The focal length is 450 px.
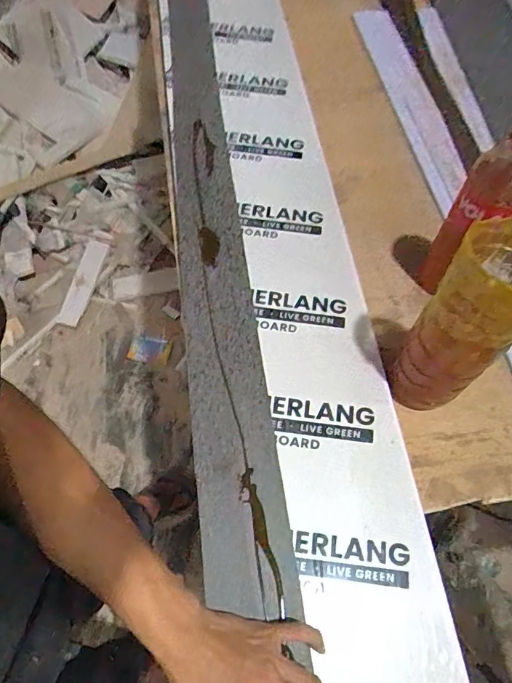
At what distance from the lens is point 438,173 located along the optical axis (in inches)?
31.03

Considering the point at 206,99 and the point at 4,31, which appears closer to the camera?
the point at 206,99

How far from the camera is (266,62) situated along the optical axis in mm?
772

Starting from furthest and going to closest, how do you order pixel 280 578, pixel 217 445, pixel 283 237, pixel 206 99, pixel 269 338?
1. pixel 206 99
2. pixel 283 237
3. pixel 269 338
4. pixel 217 445
5. pixel 280 578

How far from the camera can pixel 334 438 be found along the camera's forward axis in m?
0.492

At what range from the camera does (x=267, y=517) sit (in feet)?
1.464

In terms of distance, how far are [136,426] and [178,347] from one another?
27.5cm

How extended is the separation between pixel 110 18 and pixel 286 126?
1.467 m

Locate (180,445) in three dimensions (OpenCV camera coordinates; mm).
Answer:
(-217, 300, 1284)

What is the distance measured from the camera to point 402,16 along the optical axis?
94.6cm

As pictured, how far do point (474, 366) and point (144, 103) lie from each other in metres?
1.603

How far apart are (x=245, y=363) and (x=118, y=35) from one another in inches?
66.51

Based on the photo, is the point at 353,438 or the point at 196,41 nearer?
the point at 353,438

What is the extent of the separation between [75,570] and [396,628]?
0.967ft

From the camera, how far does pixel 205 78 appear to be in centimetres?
77.3

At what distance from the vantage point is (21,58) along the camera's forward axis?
1.729 m

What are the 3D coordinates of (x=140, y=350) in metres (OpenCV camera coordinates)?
(-0.371, 0.033, 1.453)

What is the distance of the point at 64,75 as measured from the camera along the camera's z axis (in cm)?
173.6

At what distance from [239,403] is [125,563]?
206 mm

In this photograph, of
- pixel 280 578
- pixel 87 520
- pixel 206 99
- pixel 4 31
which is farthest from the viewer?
pixel 4 31

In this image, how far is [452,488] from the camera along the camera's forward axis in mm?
486

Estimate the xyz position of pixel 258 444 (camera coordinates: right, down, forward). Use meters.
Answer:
(0.003, 0.112, 0.482)

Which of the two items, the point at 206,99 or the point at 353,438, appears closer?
the point at 353,438
